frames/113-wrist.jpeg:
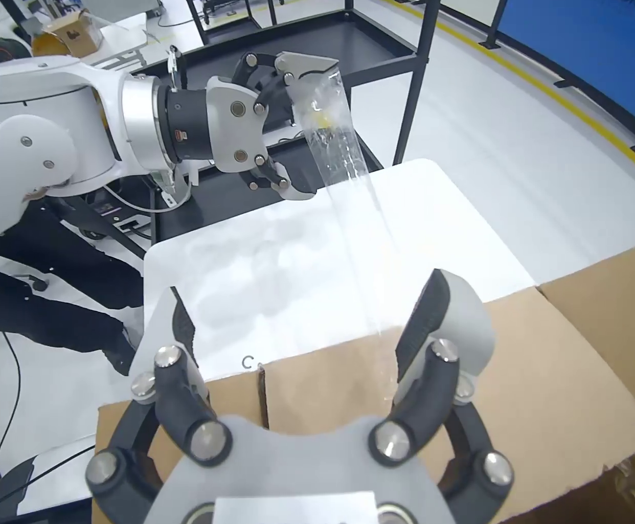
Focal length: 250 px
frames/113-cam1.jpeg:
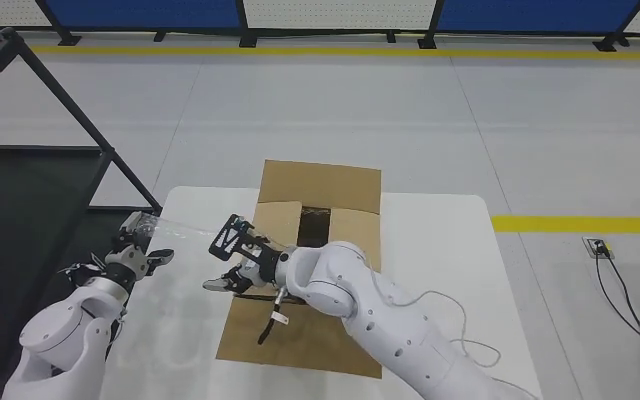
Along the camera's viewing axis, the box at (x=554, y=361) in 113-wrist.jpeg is 16.2 cm out.
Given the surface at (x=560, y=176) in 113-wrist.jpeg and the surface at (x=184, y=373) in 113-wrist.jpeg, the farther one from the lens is the surface at (x=560, y=176) in 113-wrist.jpeg.
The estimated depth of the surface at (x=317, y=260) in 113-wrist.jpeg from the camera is 40.7 cm.
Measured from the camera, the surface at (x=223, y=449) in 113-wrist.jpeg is 5.2 cm away.
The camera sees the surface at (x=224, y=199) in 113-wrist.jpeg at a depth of 70.5 cm.
